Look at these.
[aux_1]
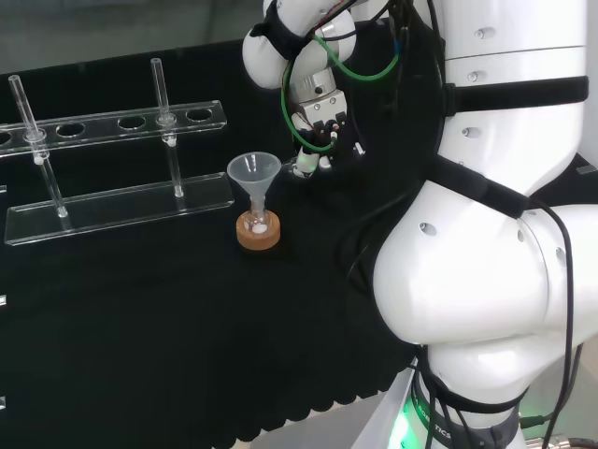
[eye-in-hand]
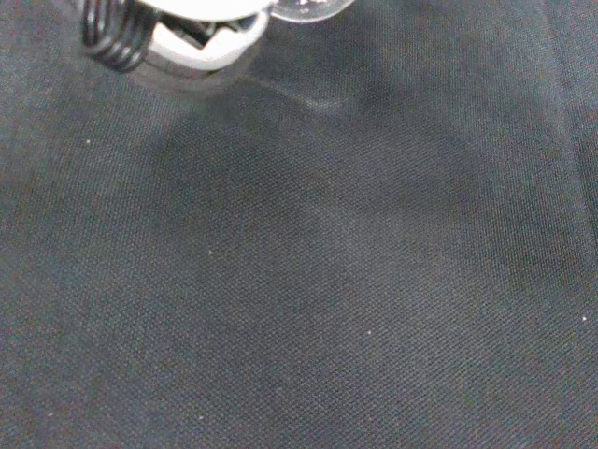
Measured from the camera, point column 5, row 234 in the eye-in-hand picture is 123 mm away.
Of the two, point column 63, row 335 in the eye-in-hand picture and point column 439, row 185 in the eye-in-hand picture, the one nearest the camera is point column 63, row 335 in the eye-in-hand picture.
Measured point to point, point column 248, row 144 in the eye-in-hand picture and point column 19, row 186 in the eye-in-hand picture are 53 mm apart.
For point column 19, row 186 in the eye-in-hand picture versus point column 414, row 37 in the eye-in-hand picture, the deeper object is point column 414, row 37 in the eye-in-hand picture.
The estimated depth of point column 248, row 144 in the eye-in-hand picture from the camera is 143 mm.
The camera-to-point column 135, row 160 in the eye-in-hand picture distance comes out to 135 mm.
